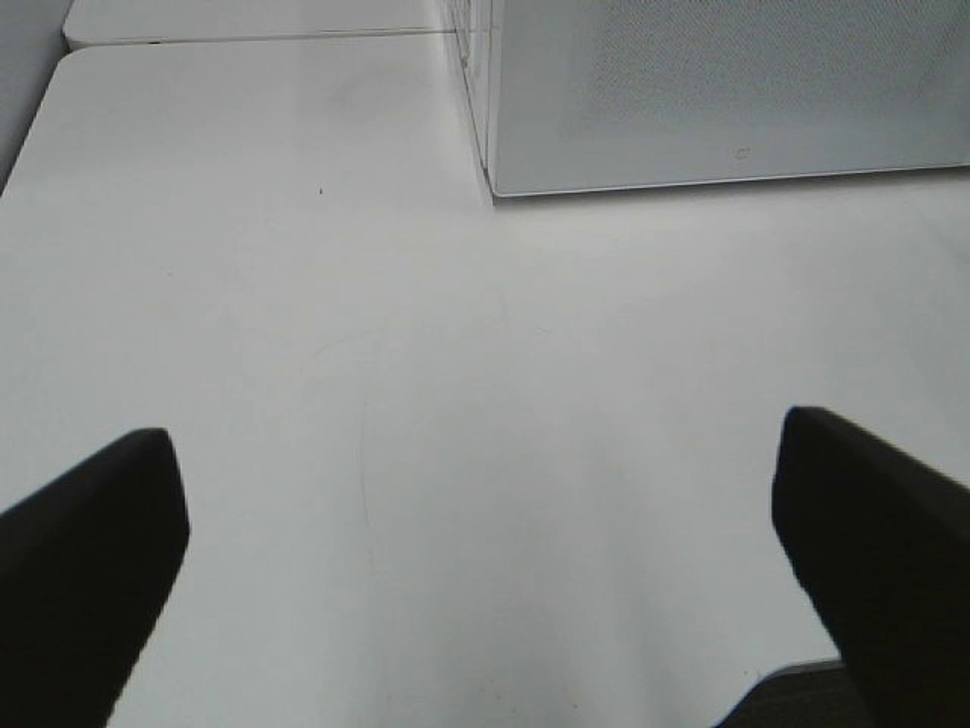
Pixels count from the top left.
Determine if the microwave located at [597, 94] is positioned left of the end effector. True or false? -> False
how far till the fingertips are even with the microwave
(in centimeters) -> 38.6
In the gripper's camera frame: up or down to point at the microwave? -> up
